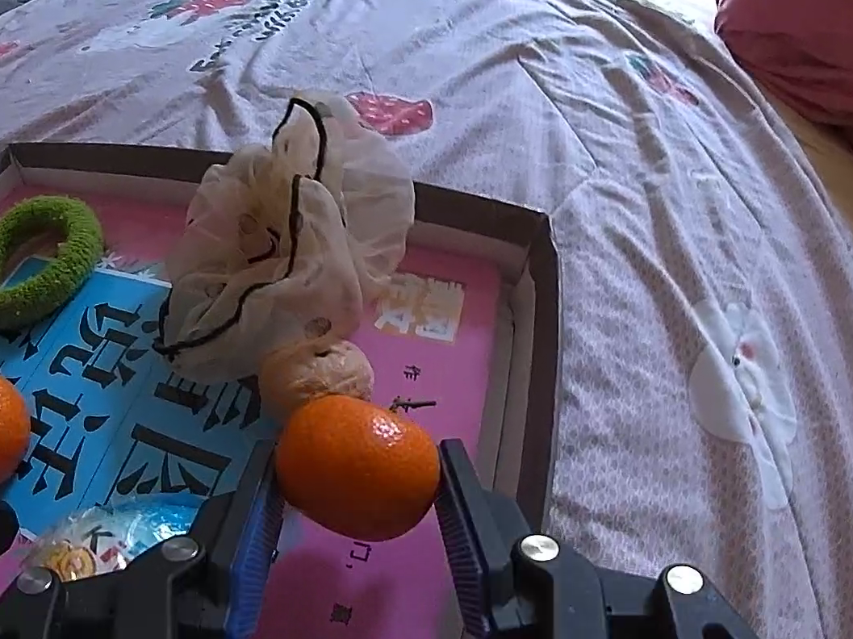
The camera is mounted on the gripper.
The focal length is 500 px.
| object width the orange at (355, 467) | 4 centimetres |
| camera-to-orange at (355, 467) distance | 10 centimetres |
